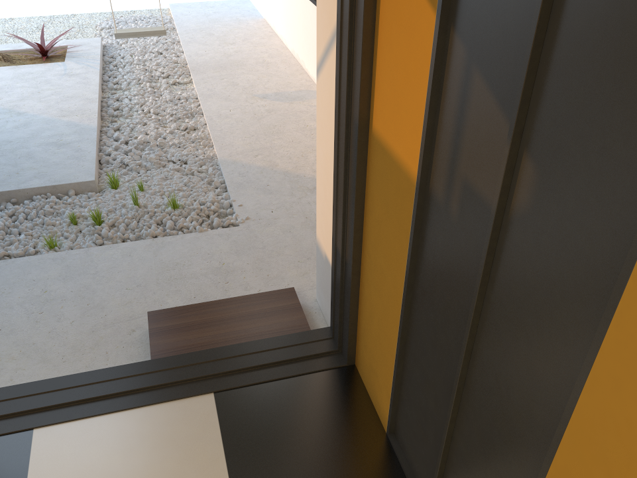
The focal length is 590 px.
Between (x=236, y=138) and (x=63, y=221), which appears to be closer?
(x=63, y=221)

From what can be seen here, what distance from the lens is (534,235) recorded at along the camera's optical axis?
1.08 meters

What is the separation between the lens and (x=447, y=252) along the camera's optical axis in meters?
1.45

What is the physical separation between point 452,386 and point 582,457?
21.7 inches

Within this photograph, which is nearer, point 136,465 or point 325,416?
point 136,465

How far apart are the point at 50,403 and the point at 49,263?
1.21 metres

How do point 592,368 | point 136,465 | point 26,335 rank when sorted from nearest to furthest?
point 592,368 < point 136,465 < point 26,335

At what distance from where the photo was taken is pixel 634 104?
0.82m

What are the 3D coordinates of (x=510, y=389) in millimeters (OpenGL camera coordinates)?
(412, -323, -1237)

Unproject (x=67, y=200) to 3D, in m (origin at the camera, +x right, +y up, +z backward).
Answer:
(-1.60, 0.24, -3.77)

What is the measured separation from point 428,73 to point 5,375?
2.19 metres

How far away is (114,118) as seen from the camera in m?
5.00

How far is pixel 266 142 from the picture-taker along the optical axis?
14.7 feet

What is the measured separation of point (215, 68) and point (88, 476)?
4.67 metres

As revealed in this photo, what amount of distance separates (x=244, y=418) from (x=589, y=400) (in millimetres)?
1461

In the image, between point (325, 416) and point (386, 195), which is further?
point (325, 416)

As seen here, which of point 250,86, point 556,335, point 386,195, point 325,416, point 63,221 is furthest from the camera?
point 250,86

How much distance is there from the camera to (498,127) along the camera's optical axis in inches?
45.6

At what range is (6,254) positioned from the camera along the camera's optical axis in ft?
10.7

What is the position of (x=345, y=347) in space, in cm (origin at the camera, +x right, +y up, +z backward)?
(11, -44, -235)

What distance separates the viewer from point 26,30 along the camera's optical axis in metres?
7.18

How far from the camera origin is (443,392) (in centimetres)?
159

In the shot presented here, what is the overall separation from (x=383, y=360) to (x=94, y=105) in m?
3.90
